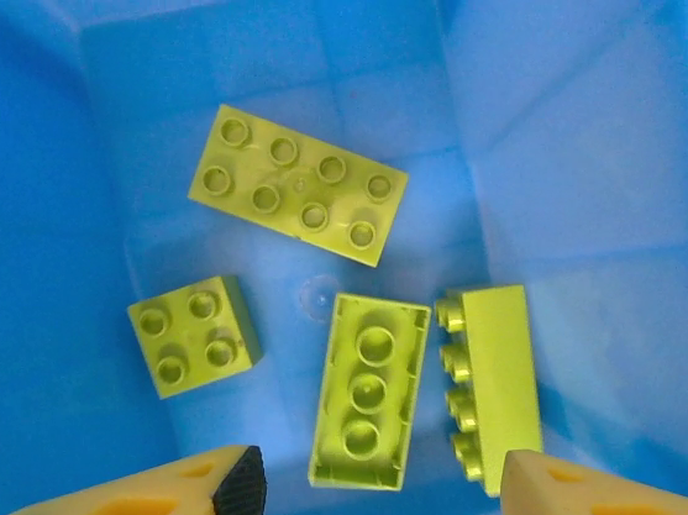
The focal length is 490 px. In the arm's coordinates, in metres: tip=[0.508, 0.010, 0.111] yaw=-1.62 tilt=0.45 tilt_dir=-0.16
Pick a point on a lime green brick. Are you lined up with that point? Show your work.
Lime green brick: at (378, 336)
Going straight down, the gripper lands at: (368, 391)
Gap right in the picture ≈ 0.003 m
Gap up in the picture ≈ 0.019 m
Picture right, in the arm's axes = (cos(yaw), sin(yaw)) = (cos(-1.62), sin(-1.62)) = (-0.049, -0.999)
Picture up, in the arm's axes = (-sin(yaw), cos(yaw)) = (0.999, -0.049)
Move = gap right · picture right + gap up · picture up = 0.003 · (-0.049, -0.999) + 0.019 · (0.999, -0.049) = (0.019, -0.004) m
Goal = tip + move = (0.508, 0.010) + (0.019, -0.004) = (0.527, 0.006) m
Distance to move = √(0.019² + (-0.004)²) = 0.019 m
Lined up (within 0.02 m)? 0.019 < 0.02, so yes
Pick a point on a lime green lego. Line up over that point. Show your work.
Lime green lego: at (266, 173)
Going straight down, the gripper lands at: (368, 391)
Gap right in the picture ≈ -0.034 m
Gap up in the picture ≈ 0.071 m
Picture right, in the arm's axes = (cos(yaw), sin(yaw)) = (cos(-1.62), sin(-1.62)) = (-0.049, -0.999)
Picture up, in the arm's axes = (-sin(yaw), cos(yaw)) = (0.999, -0.049)
Move = gap right · picture right + gap up · picture up = -0.034 · (-0.049, -0.999) + 0.071 · (0.999, -0.049) = (0.073, 0.030) m
Goal = tip + move = (0.508, 0.010) + (0.073, 0.030) = (0.581, 0.040) m
Distance to move = √(0.073² + 0.030²) = 0.079 m
Lined up to begin with (within 0.02 m)? 0.079 ≥ 0.02, so no
